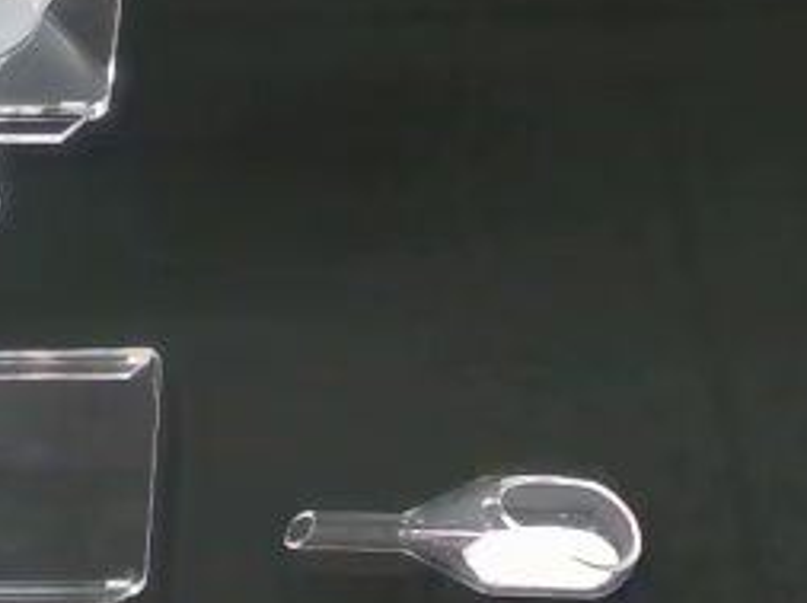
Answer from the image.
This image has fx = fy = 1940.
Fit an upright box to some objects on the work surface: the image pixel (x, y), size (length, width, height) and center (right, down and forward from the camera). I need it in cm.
- clear plastic scoop: [550, 537], [10.6, 2.8, 1.9], [1.8, 7.2, 60.2] cm

